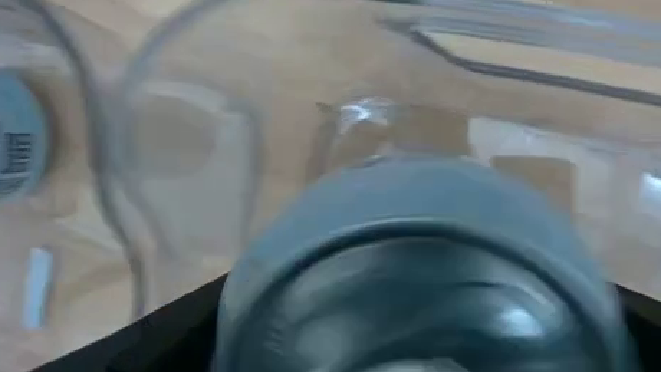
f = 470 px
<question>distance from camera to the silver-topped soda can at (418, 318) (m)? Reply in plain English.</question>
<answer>The range from the camera to the silver-topped soda can at (418, 318) is 0.066 m.</answer>
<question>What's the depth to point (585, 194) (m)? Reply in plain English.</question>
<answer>Point (585, 194) is at a depth of 0.168 m.</answer>
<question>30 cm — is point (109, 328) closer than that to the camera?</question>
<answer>yes</answer>
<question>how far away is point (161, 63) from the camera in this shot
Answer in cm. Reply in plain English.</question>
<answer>Point (161, 63) appears at a camera distance of 19.3 cm.</answer>
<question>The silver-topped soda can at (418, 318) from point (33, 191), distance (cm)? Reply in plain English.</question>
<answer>A string stretched from the silver-topped soda can at (418, 318) to point (33, 191) would measure 20.5 cm.</answer>
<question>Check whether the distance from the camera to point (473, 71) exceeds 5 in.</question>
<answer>yes</answer>
